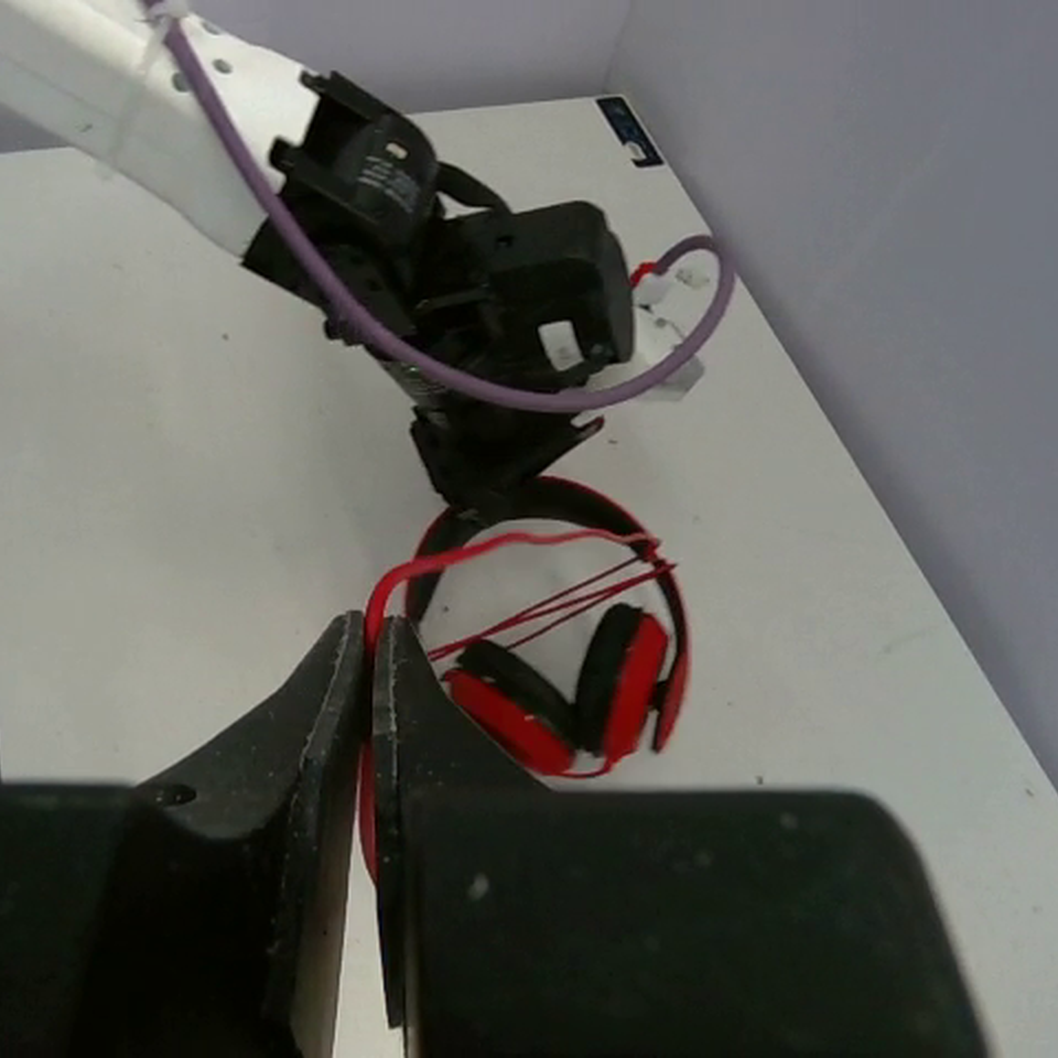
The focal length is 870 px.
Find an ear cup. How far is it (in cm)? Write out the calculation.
Position in the image: (602, 662)
Endpoints: (582, 746), (624, 604)
Apparent size = √((624 - 582)² + (746 - 604)²) = 148 px
Physical size ≈ 8.3 cm
Depth = focal length · physical size / apparent size = 870 · 8.3 / 148 = 48.8 cm
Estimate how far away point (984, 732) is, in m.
0.64
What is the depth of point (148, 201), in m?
0.78
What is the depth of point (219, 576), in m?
0.61
